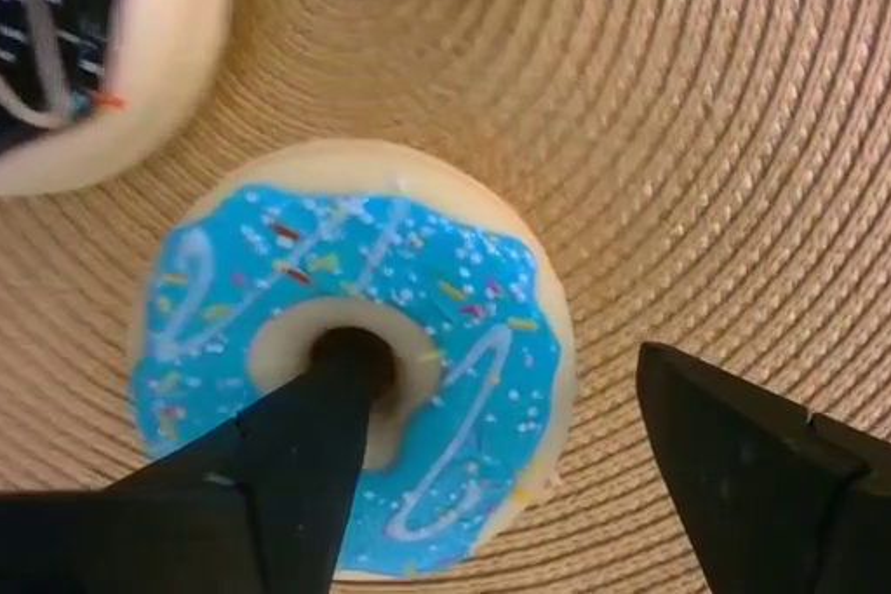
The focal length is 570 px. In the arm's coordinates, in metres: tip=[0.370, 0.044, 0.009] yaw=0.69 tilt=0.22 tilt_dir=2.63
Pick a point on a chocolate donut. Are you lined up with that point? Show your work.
Chocolate donut: pixel (14, 72)
Going straight down, the gripper lands at: (519, 374)
Offset right in the image ≈ -0.076 m
Offset up in the image ≈ 0.052 m
Image right, in the arm's axes = (cos(yaw), sin(yaw)) = (cos(0.69), sin(0.69)) = (0.771, 0.637)
Image up, in the arm's axes = (-sin(yaw), cos(yaw)) = (-0.637, 0.771)
Move = offset right * image right + offset up * image up = -0.076 * (0.771, 0.637) + 0.052 * (-0.637, 0.771) = (-0.092, -0.008) m
Target = tip + move = (0.370, 0.044) + (-0.092, -0.008) = (0.278, 0.036) m
Distance to move = sqrt((-0.092)^2 + (-0.008)^2) = 0.092 m
Lined up (within 0.02 m)? 0.092 >= 0.02, so no
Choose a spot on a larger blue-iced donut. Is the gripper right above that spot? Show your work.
Larger blue-iced donut: pixel (430, 281)
Going straight down, the gripper lands at: (519, 374)
Offset right in the image ≈ -0.014 m
Offset up in the image ≈ 0.021 m
Image right, in the arm's axes = (cos(yaw), sin(yaw)) = (cos(0.69), sin(0.69)) = (0.771, 0.637)
Image up, in the arm's axes = (-sin(yaw), cos(yaw)) = (-0.637, 0.771)
Move = offset right * image right + offset up * image up = -0.014 * (0.771, 0.637) + 0.021 * (-0.637, 0.771) = (-0.024, 0.007) m
Target = tip + move = (0.370, 0.044) + (-0.024, 0.007) = (0.346, 0.051) m
Distance to move = sqrt((-0.024)^2 + 0.007^2) = 0.025 m
Lined up (within 0.02 m)? 0.025 >= 0.02, so no
